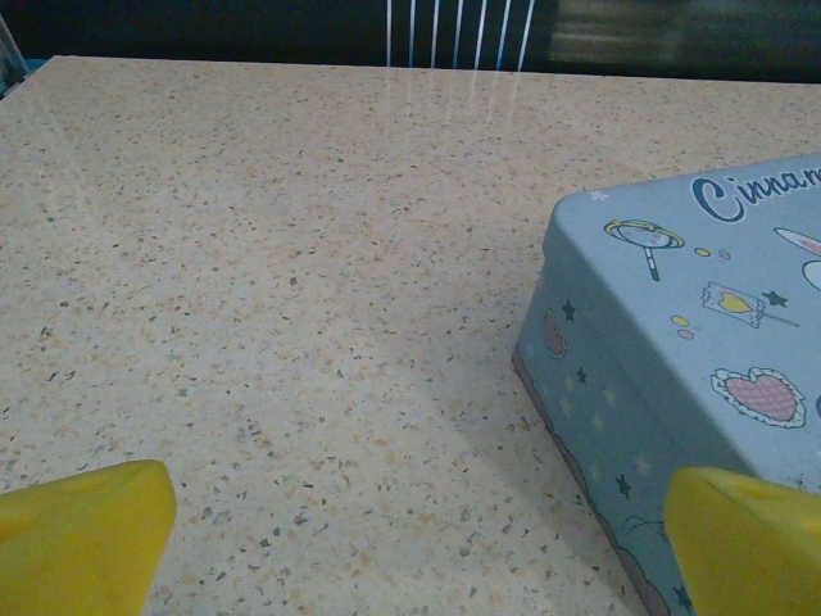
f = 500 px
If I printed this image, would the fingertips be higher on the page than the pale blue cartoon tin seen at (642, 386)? No.
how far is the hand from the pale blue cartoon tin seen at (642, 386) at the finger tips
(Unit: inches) 2.7 inches.
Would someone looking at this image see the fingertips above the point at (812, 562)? Yes.
